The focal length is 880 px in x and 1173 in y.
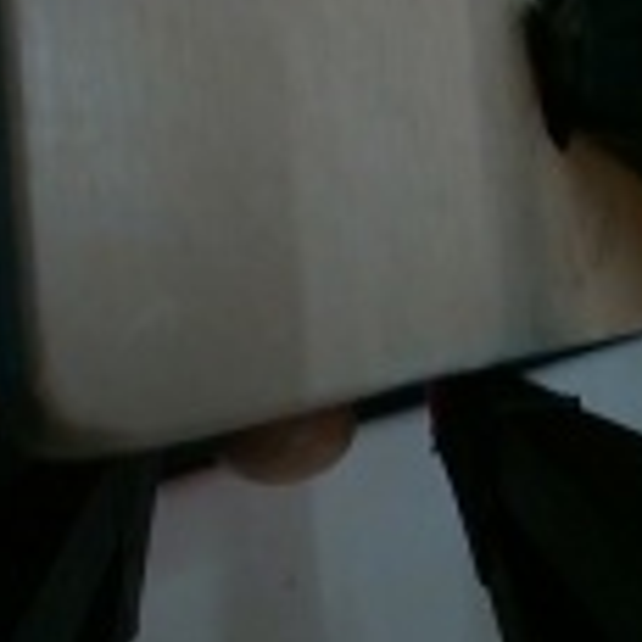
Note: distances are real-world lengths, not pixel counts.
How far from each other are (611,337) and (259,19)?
2.96 inches

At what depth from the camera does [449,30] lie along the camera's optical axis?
0.107 m

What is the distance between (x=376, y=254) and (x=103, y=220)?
0.034 meters

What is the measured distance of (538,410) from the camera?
11.7cm

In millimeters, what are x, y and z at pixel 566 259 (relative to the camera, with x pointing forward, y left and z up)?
(124, -35, 7)

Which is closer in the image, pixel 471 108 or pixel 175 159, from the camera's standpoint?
pixel 175 159

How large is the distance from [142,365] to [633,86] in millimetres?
76

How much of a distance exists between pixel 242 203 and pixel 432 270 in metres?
0.029

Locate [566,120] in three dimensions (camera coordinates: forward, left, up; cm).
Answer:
(12.5, -3.5, 2.2)

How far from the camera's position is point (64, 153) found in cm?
6.6

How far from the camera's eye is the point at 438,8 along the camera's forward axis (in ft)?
0.346

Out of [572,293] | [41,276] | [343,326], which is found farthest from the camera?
[572,293]

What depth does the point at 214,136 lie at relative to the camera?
78 millimetres

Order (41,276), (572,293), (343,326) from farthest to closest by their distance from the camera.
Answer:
1. (572,293)
2. (343,326)
3. (41,276)

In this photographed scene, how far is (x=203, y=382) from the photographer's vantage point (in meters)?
0.075

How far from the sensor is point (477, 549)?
0.437 ft

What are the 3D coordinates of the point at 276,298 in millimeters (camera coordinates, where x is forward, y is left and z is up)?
(82, 4, 2)

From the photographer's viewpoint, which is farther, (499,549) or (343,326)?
(499,549)

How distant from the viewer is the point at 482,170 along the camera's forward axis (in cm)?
11.0

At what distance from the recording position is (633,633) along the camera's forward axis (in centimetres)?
8.9

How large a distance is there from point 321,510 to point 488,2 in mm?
133

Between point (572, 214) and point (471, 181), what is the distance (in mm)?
25

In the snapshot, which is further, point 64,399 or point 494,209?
point 494,209
